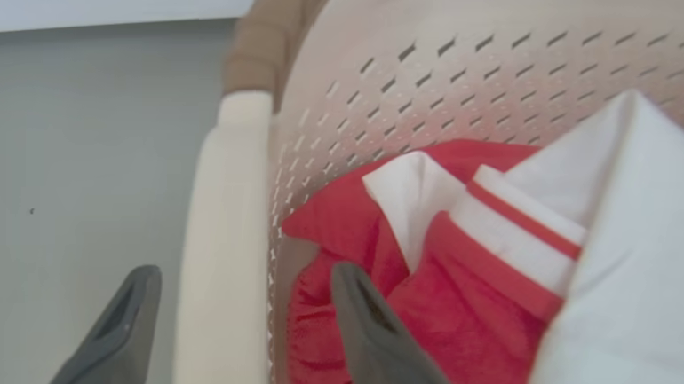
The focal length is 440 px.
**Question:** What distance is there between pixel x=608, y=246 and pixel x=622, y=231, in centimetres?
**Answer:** 0.5 cm

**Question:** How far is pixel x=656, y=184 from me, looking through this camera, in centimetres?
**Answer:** 11.7 cm

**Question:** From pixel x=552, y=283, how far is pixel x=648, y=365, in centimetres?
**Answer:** 2.7 cm

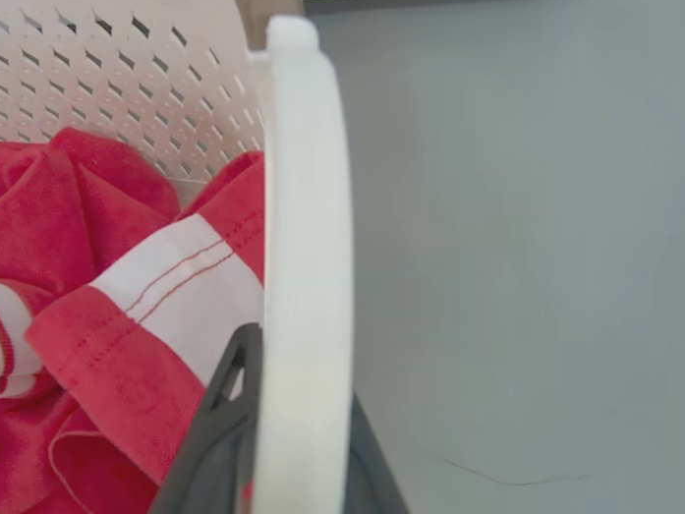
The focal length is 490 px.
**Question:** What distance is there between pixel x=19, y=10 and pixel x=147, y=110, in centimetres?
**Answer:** 5.2 cm

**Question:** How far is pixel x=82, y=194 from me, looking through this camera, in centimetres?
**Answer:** 17.2 cm

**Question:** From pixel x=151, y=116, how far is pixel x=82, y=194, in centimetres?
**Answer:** 4.0 cm

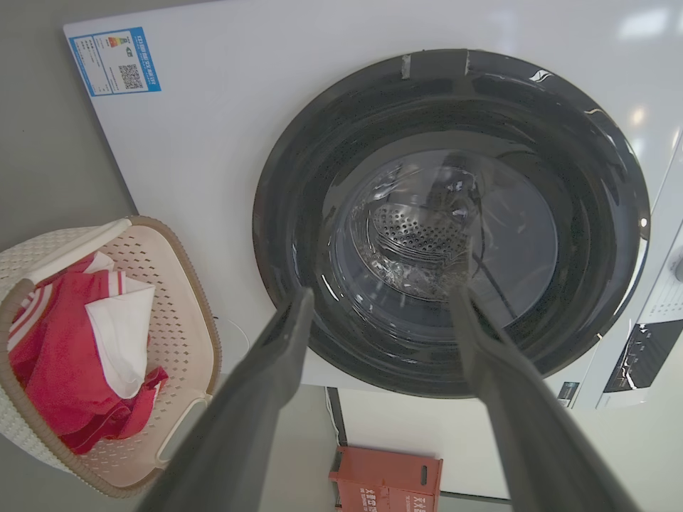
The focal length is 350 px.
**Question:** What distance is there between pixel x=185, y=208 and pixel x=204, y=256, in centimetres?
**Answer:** 8.0 cm

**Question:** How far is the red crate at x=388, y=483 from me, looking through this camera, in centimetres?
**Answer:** 143.0 cm

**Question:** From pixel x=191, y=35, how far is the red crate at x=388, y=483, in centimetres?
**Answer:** 161.9 cm

